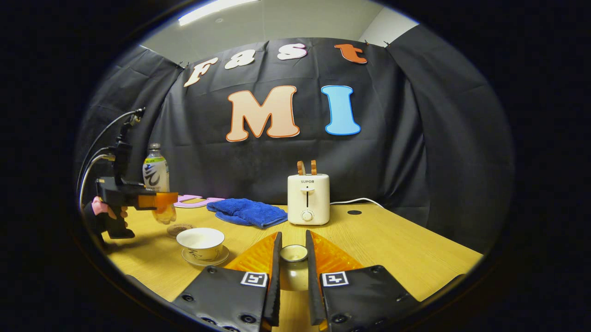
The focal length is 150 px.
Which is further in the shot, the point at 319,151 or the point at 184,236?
the point at 319,151

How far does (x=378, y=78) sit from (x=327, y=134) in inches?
21.40

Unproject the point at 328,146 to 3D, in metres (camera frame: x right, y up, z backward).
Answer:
(0.160, 0.130, -0.699)

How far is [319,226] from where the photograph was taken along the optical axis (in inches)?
17.06

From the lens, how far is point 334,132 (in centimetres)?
67.9

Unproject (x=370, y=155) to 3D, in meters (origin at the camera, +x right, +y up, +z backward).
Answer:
(0.365, 0.080, -0.647)

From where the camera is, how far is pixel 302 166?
1.793 feet

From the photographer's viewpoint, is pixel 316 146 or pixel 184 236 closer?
pixel 184 236

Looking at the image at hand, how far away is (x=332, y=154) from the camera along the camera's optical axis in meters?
0.695

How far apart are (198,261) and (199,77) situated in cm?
137.9

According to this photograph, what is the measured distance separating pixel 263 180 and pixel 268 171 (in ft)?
0.191

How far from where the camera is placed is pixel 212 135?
77.8 centimetres

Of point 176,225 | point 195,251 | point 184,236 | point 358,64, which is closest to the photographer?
point 195,251

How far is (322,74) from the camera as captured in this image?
26.43 inches

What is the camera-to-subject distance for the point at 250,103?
2.325 ft

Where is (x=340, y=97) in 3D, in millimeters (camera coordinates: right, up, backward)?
(231, 426, -663)

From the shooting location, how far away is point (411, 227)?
0.311 m

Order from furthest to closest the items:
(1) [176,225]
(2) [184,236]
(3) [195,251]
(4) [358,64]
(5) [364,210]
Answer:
(4) [358,64]
(5) [364,210]
(1) [176,225]
(2) [184,236]
(3) [195,251]

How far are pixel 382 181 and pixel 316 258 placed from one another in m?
0.699

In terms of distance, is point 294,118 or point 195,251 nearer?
point 195,251

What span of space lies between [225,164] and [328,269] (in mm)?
836

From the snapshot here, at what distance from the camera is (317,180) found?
16.79 inches

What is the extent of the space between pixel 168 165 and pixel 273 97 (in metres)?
0.973
